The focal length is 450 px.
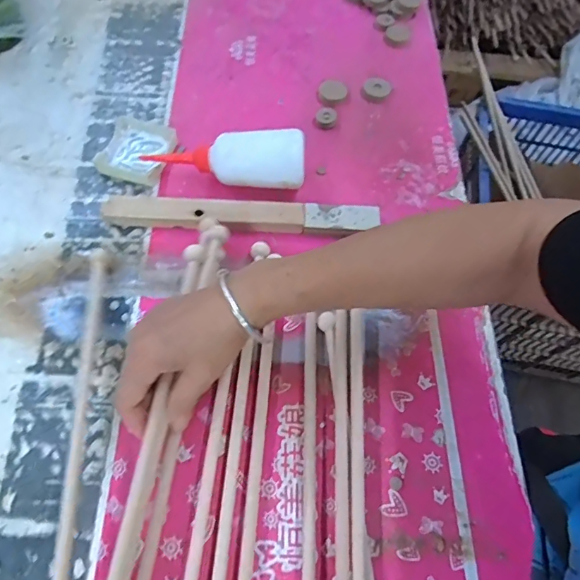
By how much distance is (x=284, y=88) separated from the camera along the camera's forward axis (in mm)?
571

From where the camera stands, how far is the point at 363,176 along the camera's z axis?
20.69 inches

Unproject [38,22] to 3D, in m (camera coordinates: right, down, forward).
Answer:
(-0.341, -0.363, 0.606)

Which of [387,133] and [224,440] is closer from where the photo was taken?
[224,440]

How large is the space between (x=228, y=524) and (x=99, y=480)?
0.114 meters

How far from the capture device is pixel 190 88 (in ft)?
1.886

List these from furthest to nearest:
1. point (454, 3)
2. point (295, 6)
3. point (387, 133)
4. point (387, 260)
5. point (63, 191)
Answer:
point (454, 3) > point (295, 6) > point (387, 133) > point (63, 191) > point (387, 260)

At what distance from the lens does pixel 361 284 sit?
1.066 ft

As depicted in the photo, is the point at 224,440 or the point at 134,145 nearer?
the point at 224,440

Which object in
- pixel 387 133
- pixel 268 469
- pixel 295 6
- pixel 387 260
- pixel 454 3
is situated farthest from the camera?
pixel 454 3

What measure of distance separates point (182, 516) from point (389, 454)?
18.2cm

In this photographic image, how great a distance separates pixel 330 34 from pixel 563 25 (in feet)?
3.684

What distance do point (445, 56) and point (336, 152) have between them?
1.135 meters

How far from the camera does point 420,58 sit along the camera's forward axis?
2.004ft

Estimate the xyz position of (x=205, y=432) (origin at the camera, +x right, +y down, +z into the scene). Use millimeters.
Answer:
(-75, 126, 396)

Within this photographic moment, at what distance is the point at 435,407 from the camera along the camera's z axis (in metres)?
0.409

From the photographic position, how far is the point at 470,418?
40.5 cm

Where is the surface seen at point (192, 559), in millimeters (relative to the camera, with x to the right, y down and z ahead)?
(-76, 211, 351)

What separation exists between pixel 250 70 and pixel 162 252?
0.289m

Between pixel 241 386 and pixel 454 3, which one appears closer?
pixel 241 386

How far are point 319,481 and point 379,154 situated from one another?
1.223 ft

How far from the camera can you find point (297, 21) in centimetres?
62.7

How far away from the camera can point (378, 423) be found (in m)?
0.402
